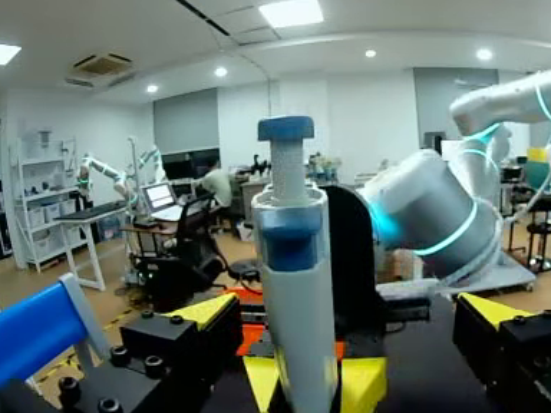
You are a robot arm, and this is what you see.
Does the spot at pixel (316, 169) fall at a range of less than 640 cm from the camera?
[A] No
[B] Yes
B
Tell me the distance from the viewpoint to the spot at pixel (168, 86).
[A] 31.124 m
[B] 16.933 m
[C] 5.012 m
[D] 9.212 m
C
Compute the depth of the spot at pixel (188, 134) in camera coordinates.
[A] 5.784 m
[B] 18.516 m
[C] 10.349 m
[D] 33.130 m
A
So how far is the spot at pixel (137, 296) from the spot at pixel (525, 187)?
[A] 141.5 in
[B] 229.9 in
A
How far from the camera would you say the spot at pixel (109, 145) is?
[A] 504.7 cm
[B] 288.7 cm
A
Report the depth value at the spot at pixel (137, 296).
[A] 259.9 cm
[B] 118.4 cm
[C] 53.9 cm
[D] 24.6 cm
A
